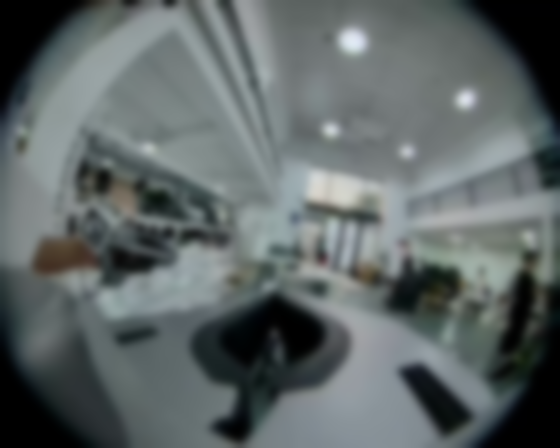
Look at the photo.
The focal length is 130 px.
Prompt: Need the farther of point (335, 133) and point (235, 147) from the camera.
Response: point (335, 133)

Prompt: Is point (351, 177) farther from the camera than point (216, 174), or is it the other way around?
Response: point (351, 177)

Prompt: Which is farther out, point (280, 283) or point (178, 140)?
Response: point (178, 140)

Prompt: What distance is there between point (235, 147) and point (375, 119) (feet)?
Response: 16.3

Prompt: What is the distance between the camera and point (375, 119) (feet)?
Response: 10.4

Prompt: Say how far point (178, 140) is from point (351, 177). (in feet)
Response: 20.7

